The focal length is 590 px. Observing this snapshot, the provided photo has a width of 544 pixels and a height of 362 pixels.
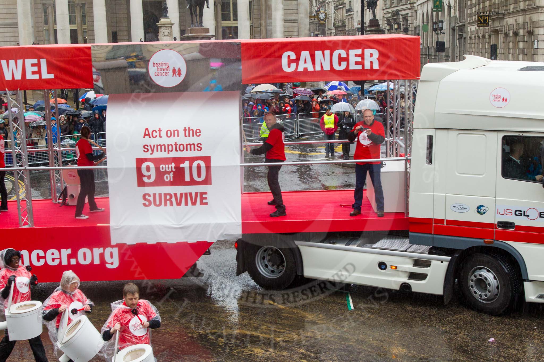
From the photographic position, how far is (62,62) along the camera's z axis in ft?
27.9

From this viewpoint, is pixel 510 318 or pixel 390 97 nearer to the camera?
pixel 510 318

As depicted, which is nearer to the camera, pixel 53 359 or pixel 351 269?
pixel 53 359

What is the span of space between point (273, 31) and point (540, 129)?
52442 mm

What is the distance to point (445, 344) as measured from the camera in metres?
7.18

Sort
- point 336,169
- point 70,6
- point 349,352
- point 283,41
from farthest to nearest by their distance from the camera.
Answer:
point 70,6, point 336,169, point 283,41, point 349,352

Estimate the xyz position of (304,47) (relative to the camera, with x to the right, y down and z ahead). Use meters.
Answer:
(0.47, -1.92, 8.50)

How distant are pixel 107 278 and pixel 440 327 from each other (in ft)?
15.5

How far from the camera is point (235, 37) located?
7538 centimetres

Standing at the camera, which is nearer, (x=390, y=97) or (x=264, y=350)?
(x=264, y=350)

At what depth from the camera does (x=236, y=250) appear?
1086 cm

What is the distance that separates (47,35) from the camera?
258 feet

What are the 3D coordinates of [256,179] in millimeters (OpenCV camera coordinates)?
(-507, -43, 19328)

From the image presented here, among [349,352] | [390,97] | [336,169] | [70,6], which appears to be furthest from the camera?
[70,6]

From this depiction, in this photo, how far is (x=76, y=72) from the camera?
28.0 feet

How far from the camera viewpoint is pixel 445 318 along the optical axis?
7.95m

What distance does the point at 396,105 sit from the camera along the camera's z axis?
31.7 feet

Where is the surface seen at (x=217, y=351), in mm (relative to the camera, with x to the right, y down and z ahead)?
(-657, 2062, 7164)

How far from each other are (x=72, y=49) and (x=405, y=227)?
5.45 meters

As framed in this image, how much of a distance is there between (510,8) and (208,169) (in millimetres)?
43221

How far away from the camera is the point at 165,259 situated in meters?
8.66

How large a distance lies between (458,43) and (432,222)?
227 feet

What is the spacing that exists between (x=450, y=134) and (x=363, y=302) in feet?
8.91
